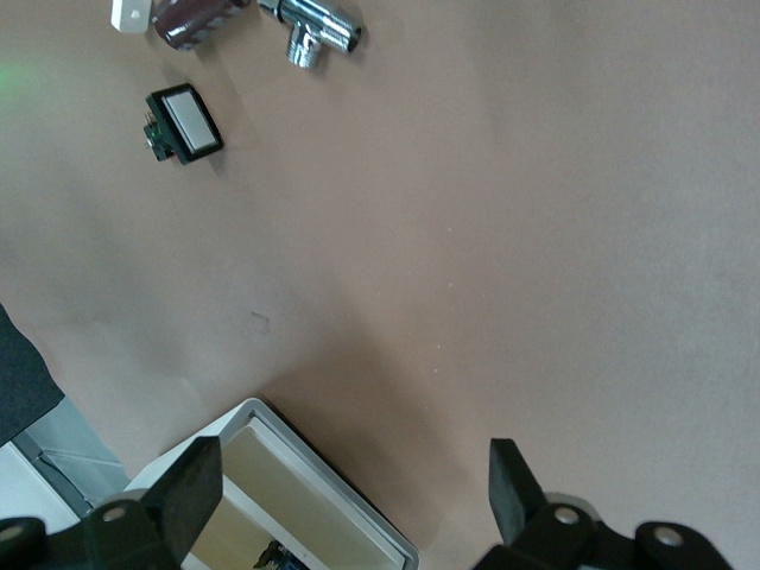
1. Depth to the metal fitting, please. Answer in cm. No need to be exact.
25 centimetres.
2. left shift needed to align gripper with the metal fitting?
Yes.
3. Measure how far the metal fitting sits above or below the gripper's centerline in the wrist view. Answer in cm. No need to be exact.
Up by 20 centimetres.
